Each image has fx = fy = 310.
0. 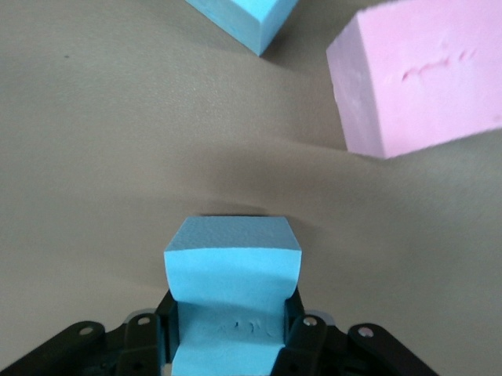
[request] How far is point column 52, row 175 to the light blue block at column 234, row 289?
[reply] Around 6.0 inches.
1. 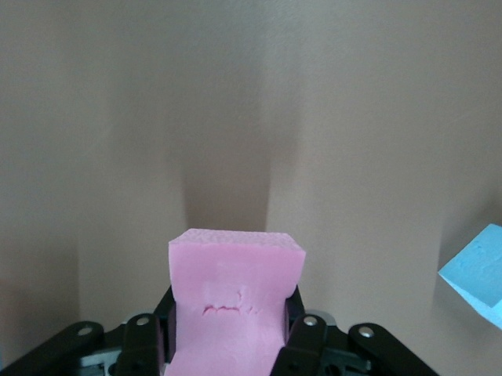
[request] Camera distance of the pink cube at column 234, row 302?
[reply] Around 5.3 inches.
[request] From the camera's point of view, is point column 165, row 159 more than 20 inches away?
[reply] Nope.
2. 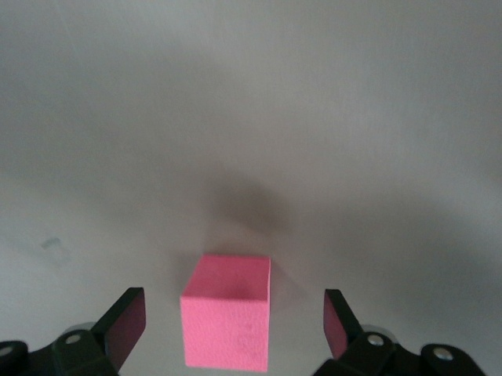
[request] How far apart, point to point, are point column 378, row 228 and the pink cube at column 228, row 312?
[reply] Around 5.2 inches.
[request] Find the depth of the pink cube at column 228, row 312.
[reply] Around 8.1 inches.
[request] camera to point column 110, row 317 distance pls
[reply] Around 4.8 inches.
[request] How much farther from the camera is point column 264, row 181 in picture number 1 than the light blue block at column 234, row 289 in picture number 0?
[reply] 4.6 inches.
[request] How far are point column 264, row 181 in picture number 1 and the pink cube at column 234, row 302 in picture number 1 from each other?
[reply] Around 5.0 inches.
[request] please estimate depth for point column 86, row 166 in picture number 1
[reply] Around 9.5 inches.
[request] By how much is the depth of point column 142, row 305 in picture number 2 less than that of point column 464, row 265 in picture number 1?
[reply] 3.8 inches.
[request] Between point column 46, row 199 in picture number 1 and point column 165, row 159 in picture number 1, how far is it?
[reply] Around 4.1 inches.
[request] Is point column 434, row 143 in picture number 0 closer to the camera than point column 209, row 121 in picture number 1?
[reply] Yep.
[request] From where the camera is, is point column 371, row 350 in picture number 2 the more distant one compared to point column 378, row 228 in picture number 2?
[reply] Nope.
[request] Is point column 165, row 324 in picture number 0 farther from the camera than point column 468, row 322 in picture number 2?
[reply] Nope.
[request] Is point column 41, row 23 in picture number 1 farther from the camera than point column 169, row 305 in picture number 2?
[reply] Nope.
